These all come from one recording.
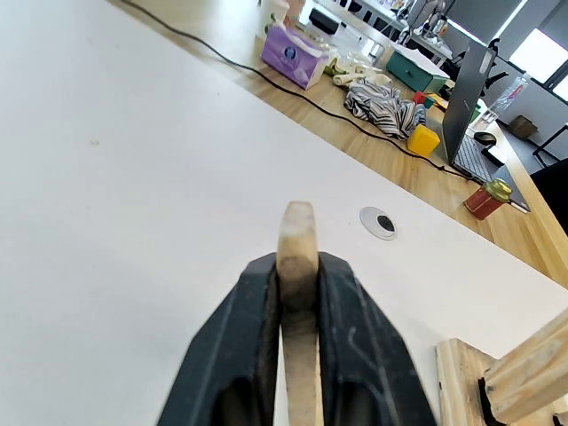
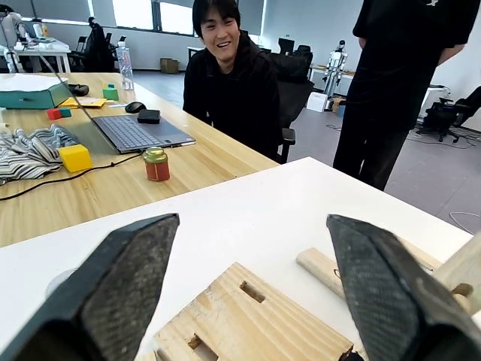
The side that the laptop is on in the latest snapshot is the left.
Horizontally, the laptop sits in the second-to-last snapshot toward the right.
